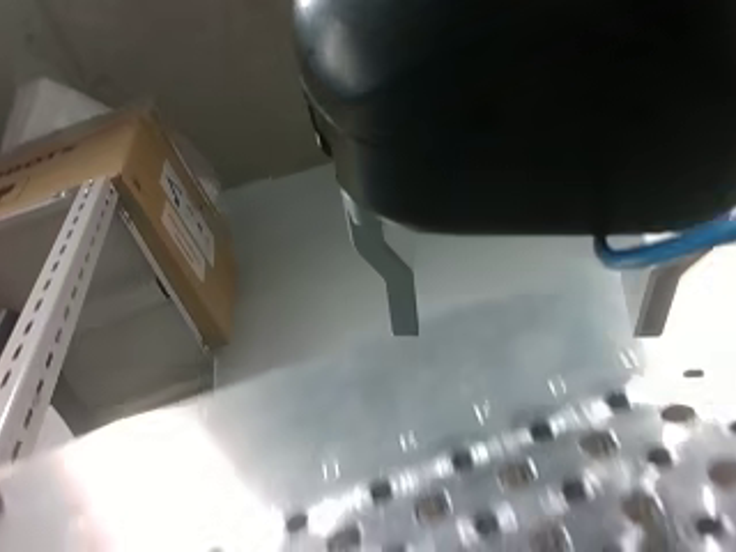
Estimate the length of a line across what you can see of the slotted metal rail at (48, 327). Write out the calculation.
Real span ≈ 6.1 cm
Edge pixels: (20, 318), (72, 335)
Apparent span = √((72 − 20)² + (335 − 318)²) = 55 px
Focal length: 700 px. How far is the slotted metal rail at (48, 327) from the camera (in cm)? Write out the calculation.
Distance from the camera = focal length × real span ÷ apparent span = 700 × 6.1 ÷ 55 = 77.6 cm
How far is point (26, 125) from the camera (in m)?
1.645
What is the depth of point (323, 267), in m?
1.657
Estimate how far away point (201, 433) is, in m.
0.194
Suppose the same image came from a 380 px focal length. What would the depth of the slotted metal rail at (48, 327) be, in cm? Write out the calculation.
Distance from the camera = focal length × real span ÷ apparent span = 380 × 6.1 ÷ 55 = 42.1 cm
